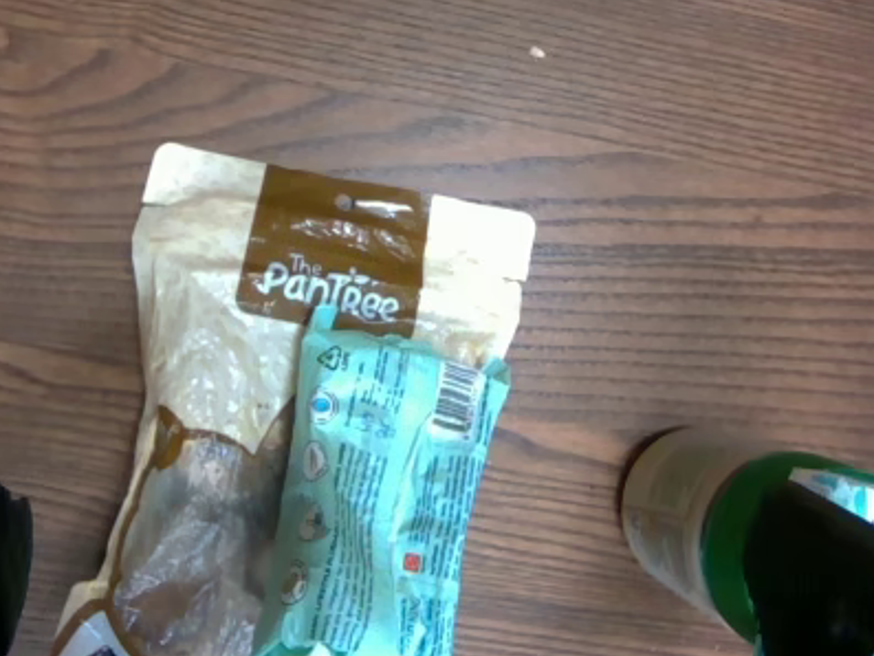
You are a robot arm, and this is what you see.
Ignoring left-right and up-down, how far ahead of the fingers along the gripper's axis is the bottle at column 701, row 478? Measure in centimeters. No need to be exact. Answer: 12 centimeters
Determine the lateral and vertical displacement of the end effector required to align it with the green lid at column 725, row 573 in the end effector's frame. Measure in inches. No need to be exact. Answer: 4 inches right; 4 inches down
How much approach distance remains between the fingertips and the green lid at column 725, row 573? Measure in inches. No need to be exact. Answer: 3 inches
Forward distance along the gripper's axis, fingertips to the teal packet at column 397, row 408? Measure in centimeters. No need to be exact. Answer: 13 centimeters
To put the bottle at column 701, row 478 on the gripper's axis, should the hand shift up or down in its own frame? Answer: down
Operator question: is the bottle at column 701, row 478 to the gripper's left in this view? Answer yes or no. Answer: no
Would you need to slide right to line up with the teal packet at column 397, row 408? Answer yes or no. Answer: yes
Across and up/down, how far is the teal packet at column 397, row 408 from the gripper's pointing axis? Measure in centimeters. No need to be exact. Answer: 1 centimeter right and 8 centimeters down
